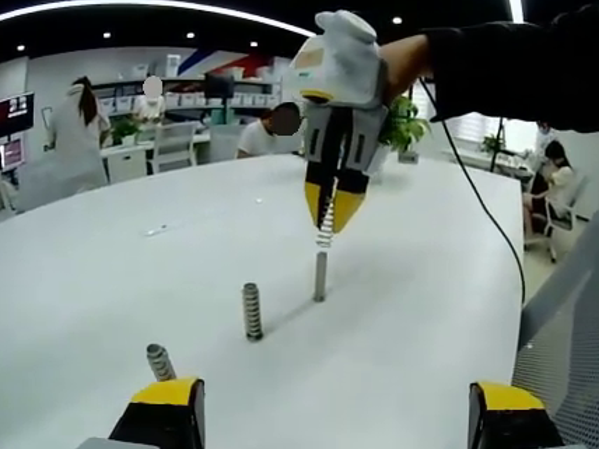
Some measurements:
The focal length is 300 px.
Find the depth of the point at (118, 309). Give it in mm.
294 mm

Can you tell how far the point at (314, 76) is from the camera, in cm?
20.4 cm

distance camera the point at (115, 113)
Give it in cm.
434.3 cm

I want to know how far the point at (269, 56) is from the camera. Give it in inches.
236.9 in

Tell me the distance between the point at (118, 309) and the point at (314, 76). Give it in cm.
31.9 cm

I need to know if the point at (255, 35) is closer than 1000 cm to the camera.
yep

